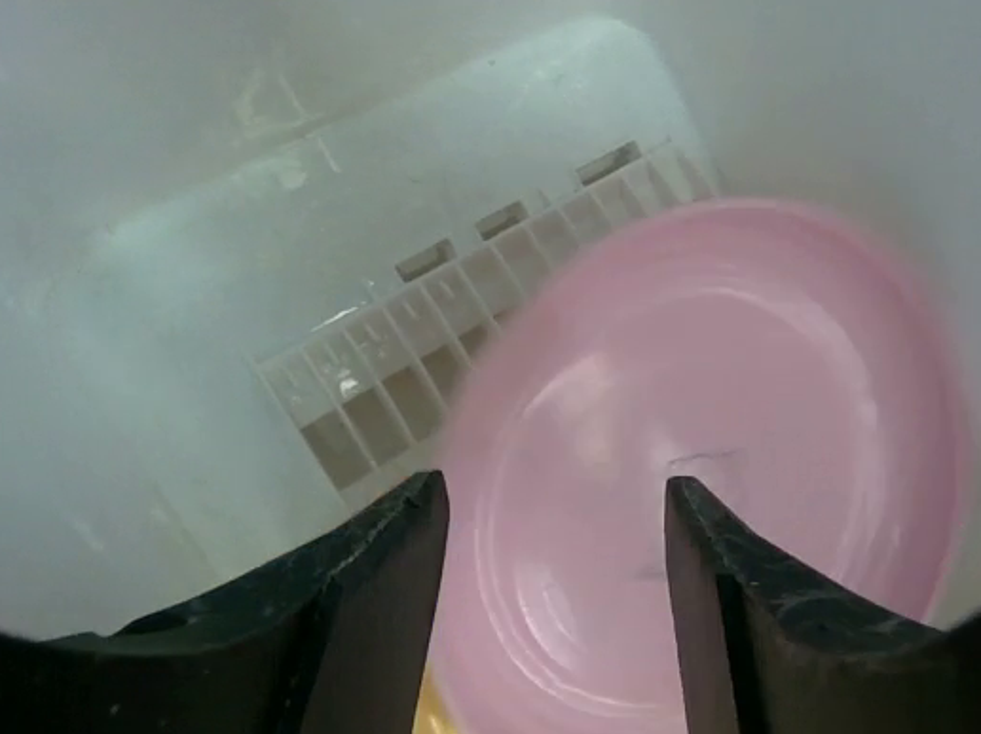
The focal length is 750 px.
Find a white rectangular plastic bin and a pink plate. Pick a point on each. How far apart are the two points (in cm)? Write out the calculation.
White rectangular plastic bin: at (266, 152), depth ≈ 24.6 cm
Pink plate: at (739, 344), depth ≈ 24.8 cm
Offset across the image ≈ 16.9 cm
Depth offset = 24.8 - 24.6 = 0.2 cm
Distance = √(offset across the image² + depth offset²) = √(16.9² + 0.2²) = 16.9 cm
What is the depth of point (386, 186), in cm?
24.9
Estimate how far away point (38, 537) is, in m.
0.231
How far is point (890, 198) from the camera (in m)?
0.241
